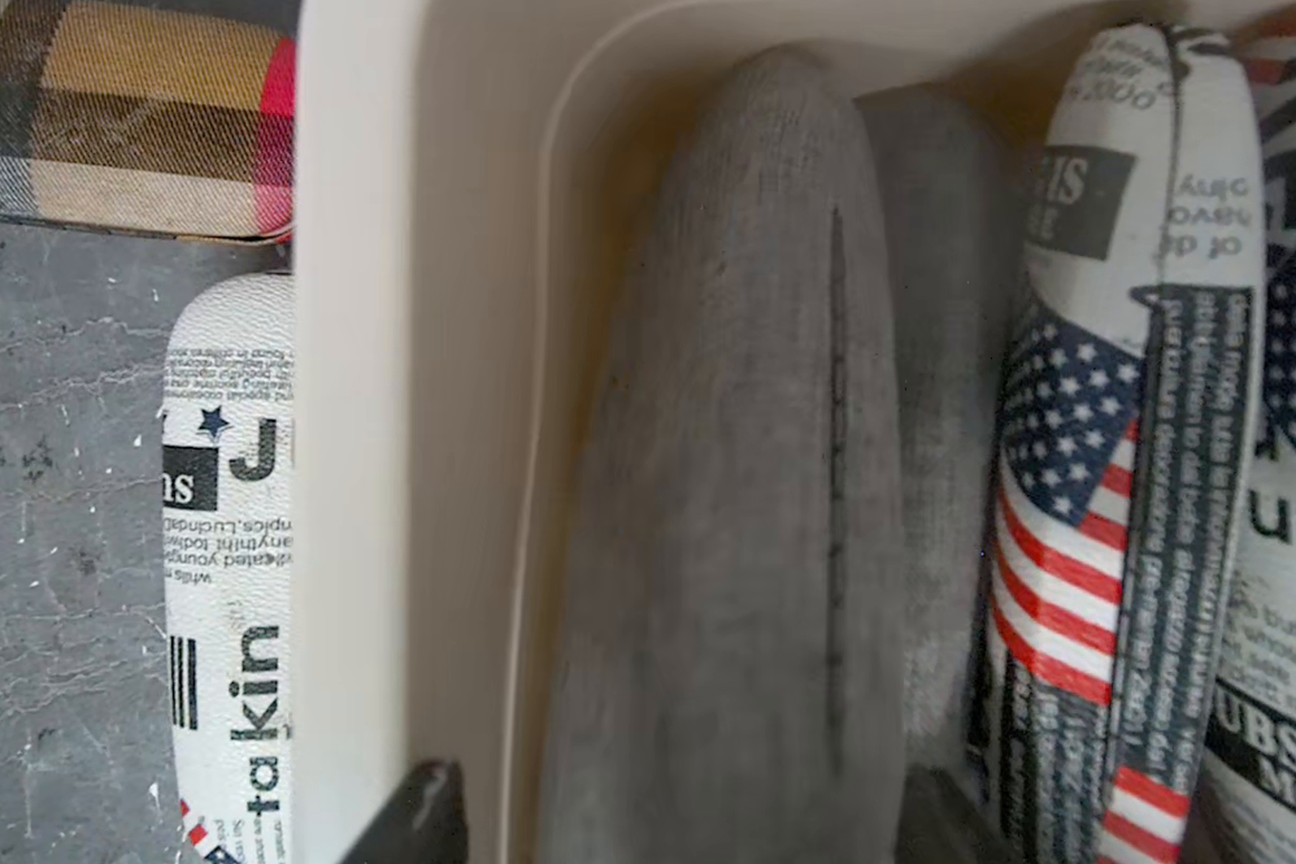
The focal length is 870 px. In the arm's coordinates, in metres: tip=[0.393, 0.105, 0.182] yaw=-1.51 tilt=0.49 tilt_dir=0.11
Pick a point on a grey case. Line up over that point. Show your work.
Grey case: pixel (733, 474)
Spot straight below the gripper: (699, 763)
Gap right in the picture ≈ 0.005 m
Gap up in the picture ≈ 0.031 m
Picture right, in the arm's axes = (cos(yaw), sin(yaw)) = (cos(-1.51), sin(-1.51)) = (0.061, -0.998)
Picture up, in the arm's axes = (-sin(yaw), cos(yaw)) = (0.998, 0.061)
Move = gap right * picture right + gap up * picture up = 0.005 * (0.061, -0.998) + 0.031 * (0.998, 0.061) = (0.031, -0.003) m
New position = tip + move = (0.393, 0.105) + (0.031, -0.003) = (0.424, 0.102) m
Distance to move = sqrt(0.031^2 + (-0.003)^2) = 0.031 m
Lined up already (within 0.02 m)? 0.031 >= 0.02, so no
